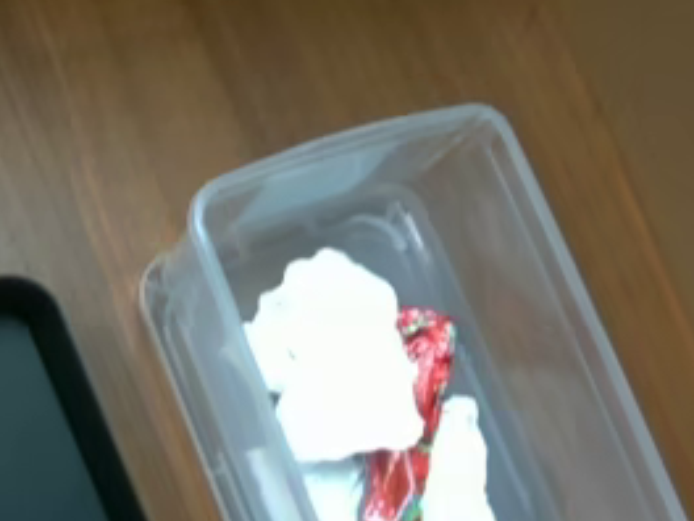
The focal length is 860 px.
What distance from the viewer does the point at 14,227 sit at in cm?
42.9

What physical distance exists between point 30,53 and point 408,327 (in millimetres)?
262

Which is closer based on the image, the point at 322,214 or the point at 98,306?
the point at 98,306

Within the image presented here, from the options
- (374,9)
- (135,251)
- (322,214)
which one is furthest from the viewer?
(374,9)

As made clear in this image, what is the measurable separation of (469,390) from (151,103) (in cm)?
25.2

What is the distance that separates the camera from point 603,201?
24.44 inches

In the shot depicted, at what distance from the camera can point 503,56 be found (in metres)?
0.618

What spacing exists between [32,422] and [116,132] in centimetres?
16.8

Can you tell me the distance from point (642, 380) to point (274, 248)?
0.893ft

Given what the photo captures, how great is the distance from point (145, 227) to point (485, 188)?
18.5 cm

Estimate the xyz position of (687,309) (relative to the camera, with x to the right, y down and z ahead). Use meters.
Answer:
(0.234, 0.035, 0.625)

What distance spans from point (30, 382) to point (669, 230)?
17.41 inches

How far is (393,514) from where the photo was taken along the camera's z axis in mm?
440

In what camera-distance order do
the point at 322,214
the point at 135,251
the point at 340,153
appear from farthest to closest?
1. the point at 322,214
2. the point at 135,251
3. the point at 340,153

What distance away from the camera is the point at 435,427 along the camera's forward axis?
1.537 ft

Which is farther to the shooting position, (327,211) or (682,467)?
(682,467)

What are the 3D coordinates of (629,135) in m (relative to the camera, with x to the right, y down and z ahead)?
(0.194, -0.086, 0.628)

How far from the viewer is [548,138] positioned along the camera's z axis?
0.615m

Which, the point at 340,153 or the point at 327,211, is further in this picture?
the point at 327,211

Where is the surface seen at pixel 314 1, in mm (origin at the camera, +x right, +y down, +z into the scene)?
(-23, -166, 558)

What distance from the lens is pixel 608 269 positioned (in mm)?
605

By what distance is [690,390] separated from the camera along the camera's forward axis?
0.606m

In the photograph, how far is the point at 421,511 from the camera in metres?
0.440
